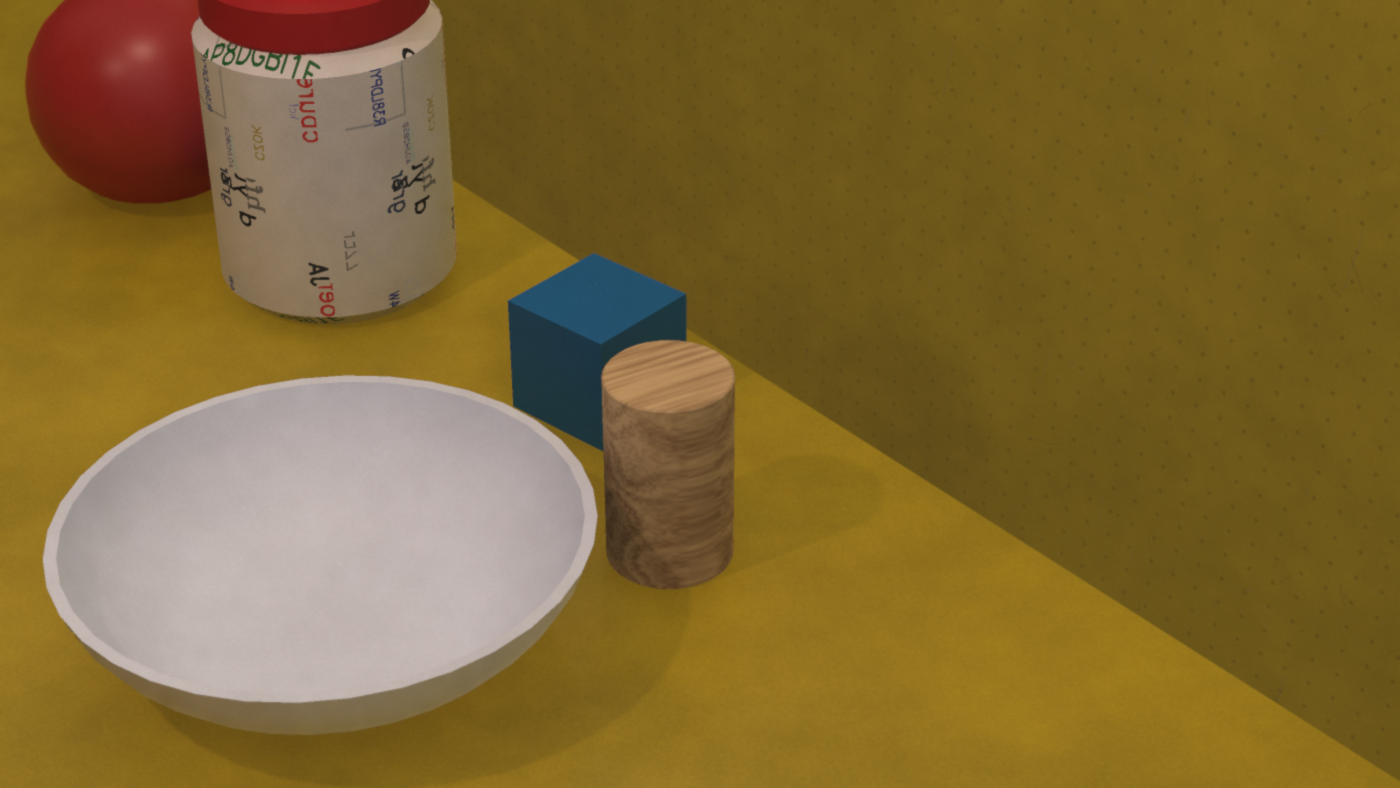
Prompt: Could you estimate how far the bowl at pixel (321, 551) is from the camera?
A) 0.273 metres
B) 0.595 metres
Response: B) 0.595 metres

Prompt: Of the two, the spot at (1044, 422) and the block at pixel (583, 338), which is closest to the camera?
A) the block at pixel (583, 338)
B) the spot at (1044, 422)
Response: A) the block at pixel (583, 338)

Prompt: Where along the depth axis is the spot at (873, 204), counting from the camera?
A) 0.438 metres
B) 0.680 metres
C) 1.636 metres
D) 1.054 metres
Response: D) 1.054 metres

